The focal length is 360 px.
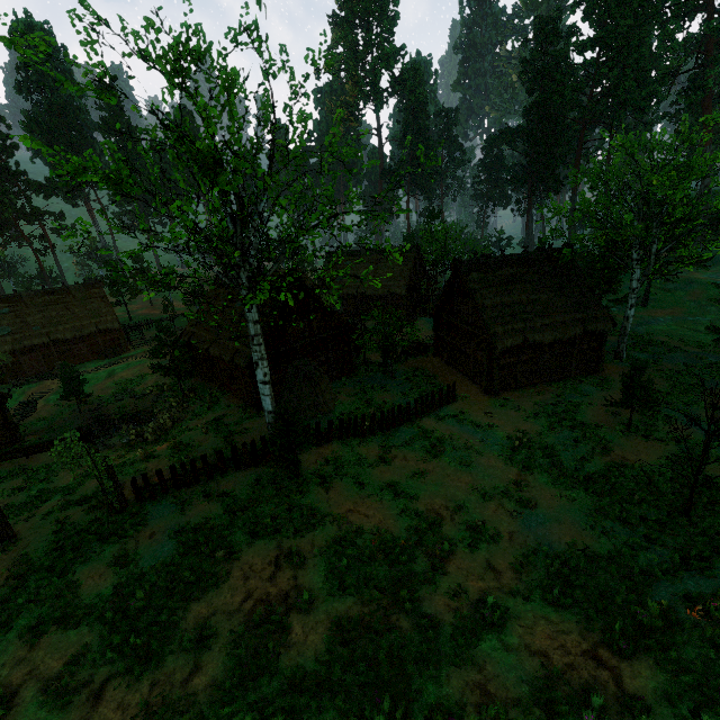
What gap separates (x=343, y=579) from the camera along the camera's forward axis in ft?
34.8

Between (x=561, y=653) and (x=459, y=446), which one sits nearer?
(x=561, y=653)

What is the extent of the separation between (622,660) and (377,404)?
1631 centimetres

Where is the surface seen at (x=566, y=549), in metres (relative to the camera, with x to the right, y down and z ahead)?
(6.61, 6.07, 11.53)

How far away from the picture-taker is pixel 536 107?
57.3 metres

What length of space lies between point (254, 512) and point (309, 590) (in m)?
4.23

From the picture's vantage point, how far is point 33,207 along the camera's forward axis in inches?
2158

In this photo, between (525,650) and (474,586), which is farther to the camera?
(474,586)

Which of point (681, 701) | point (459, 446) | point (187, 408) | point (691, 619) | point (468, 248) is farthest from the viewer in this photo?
point (468, 248)

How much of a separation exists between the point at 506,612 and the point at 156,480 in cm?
1459

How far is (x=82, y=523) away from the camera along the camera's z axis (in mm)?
13758

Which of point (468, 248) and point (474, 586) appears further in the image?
point (468, 248)

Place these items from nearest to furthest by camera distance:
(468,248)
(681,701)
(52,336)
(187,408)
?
(681,701) < (187,408) < (52,336) < (468,248)

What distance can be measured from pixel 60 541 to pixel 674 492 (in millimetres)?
22305

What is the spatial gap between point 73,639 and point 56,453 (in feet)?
19.9

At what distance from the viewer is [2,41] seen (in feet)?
25.9

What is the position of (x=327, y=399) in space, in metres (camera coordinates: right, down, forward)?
(-1.90, 2.36, 21.28)

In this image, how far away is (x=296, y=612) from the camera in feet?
31.9

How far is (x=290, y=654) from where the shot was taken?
28.4ft

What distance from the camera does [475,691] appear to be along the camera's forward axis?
7586 mm

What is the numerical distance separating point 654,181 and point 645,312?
24403mm

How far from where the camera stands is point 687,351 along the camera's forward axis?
25625 millimetres

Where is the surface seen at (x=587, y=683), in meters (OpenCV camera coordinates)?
(4.74, 6.73, 7.50)
